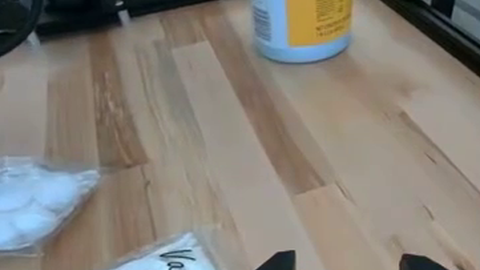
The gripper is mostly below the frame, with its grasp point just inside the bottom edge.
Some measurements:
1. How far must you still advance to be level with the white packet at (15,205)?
174 millimeters
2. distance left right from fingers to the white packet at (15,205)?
208 millimeters left
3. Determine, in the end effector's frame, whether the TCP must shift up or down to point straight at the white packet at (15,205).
down
